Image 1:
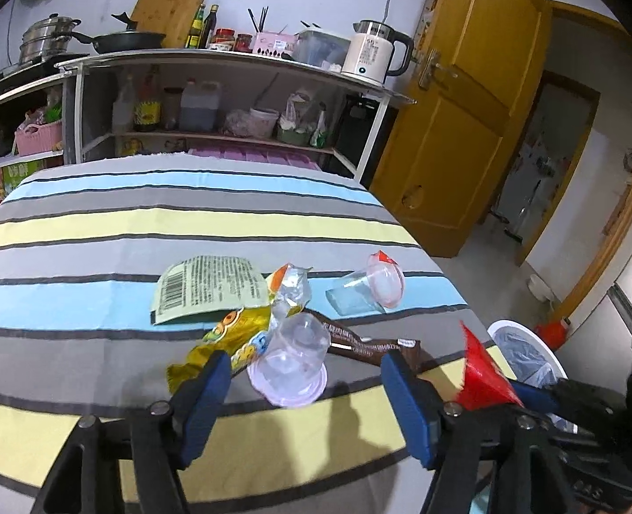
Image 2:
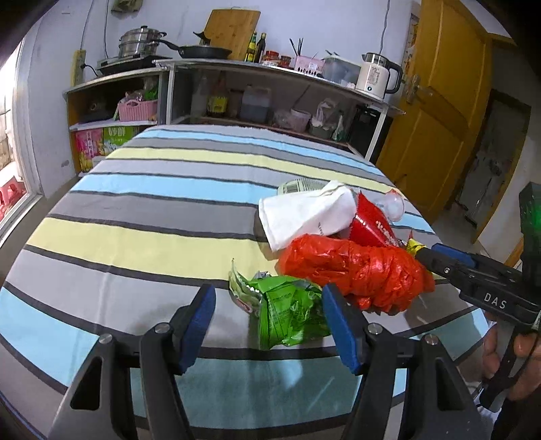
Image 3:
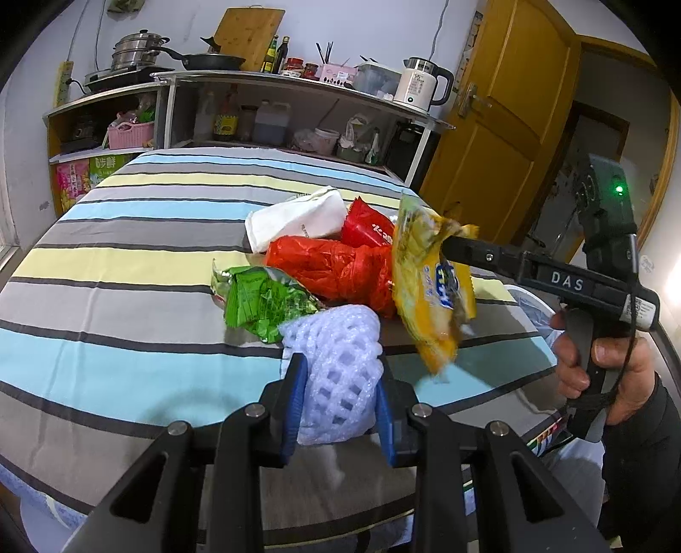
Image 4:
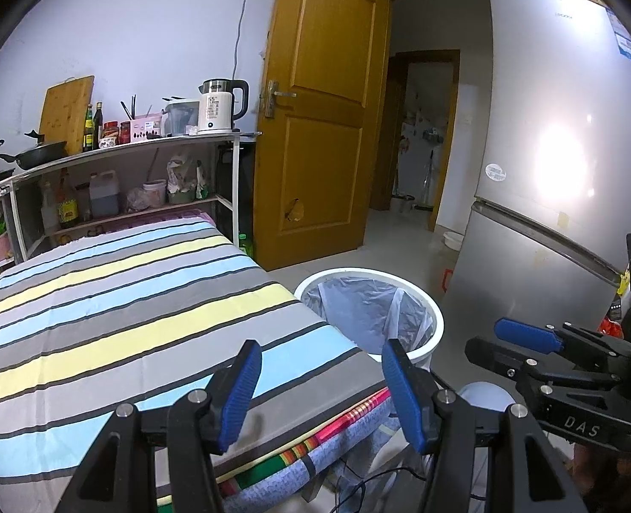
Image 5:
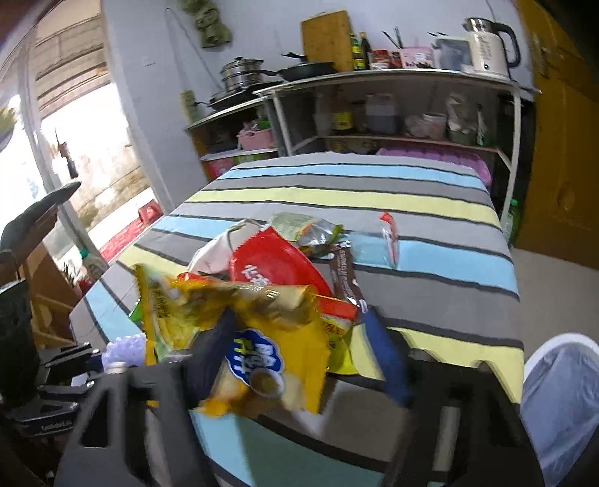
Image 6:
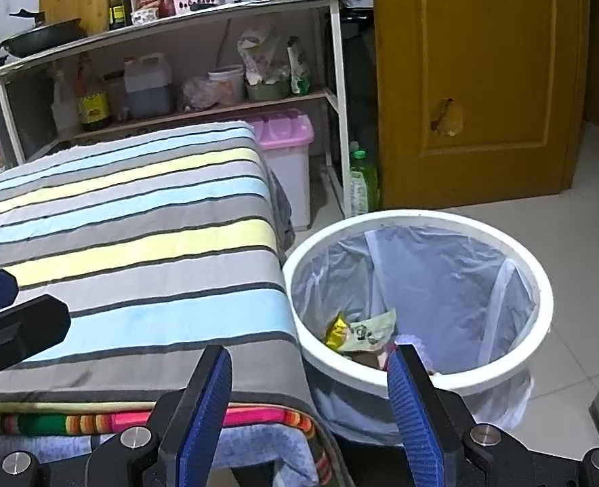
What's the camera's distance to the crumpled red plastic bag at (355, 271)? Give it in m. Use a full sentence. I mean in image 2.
The image puts the crumpled red plastic bag at (355, 271) at a depth of 0.136m.
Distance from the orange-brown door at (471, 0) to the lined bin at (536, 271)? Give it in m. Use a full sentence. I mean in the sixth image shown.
A string stretched from the lined bin at (536, 271) to the orange-brown door at (471, 0) would measure 1.080m.
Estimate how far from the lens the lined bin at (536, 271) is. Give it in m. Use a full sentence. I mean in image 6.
From where the picture was taken, the lined bin at (536, 271) is about 0.335m away.
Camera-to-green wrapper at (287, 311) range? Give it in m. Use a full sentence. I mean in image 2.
Seen from the camera, the green wrapper at (287, 311) lies at a depth of 0.106m.
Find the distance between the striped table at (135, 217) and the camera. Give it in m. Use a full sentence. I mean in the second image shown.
By my estimate, the striped table at (135, 217) is 0.174m from the camera.
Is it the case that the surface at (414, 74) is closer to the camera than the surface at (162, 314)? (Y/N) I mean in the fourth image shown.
N.
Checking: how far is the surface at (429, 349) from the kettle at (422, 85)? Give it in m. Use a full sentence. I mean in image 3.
The actual distance between the surface at (429, 349) and the kettle at (422, 85) is close to 1.030m.
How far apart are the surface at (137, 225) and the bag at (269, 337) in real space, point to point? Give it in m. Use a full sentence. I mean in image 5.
The distance of the surface at (137, 225) from the bag at (269, 337) is about 2.457m.
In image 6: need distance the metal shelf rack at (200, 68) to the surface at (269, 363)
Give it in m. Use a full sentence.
The metal shelf rack at (200, 68) and the surface at (269, 363) sit about 1.429m from each other.
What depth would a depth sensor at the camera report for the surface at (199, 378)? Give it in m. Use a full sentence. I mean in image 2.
The surface at (199, 378) appears at a camera distance of 0.091m.
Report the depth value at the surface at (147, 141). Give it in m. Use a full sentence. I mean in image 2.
Along the camera's viewing axis, the surface at (147, 141) is 0.322m out.
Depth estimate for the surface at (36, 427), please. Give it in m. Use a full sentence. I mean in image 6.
The distance from the camera to the surface at (36, 427) is 0.193m.
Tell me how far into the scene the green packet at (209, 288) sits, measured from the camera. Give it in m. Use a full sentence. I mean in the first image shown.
The camera's distance to the green packet at (209, 288) comes out to 0.160m.
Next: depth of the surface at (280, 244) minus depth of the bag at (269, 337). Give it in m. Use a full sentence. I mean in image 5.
Relative to the camera, the surface at (280, 244) is deeper than the bag at (269, 337) by 0.071m.
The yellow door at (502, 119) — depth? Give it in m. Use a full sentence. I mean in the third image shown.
Measured from the camera, the yellow door at (502, 119) is 0.876m away.
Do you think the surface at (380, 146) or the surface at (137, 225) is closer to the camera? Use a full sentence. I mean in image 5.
Between the surface at (137, 225) and the surface at (380, 146), the nearer to the camera turns out to be the surface at (380, 146).
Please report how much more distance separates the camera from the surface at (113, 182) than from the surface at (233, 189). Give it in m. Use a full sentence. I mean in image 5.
Relative to the camera, the surface at (113, 182) is deeper than the surface at (233, 189) by 2.444m.
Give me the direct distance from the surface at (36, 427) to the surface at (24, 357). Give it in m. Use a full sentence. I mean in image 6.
The direct distance between the surface at (36, 427) and the surface at (24, 357) works out to 0.117m.
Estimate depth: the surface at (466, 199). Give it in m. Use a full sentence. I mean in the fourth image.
The image puts the surface at (466, 199) at a depth of 2.163m.
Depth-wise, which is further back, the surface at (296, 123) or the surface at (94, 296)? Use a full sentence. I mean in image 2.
Of the surface at (296, 123) and the surface at (94, 296), the camera is farther from the surface at (296, 123).
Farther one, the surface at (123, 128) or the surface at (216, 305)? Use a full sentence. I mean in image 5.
Of the surface at (123, 128) and the surface at (216, 305), the camera is farther from the surface at (123, 128).
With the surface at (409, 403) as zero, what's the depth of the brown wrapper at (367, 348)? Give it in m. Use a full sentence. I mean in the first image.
Behind the surface at (409, 403), at a greater camera distance, sits the brown wrapper at (367, 348), by 0.098m.
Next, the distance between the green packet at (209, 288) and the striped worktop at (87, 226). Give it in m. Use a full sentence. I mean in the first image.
From the green packet at (209, 288) to the striped worktop at (87, 226) it is 0.163m.
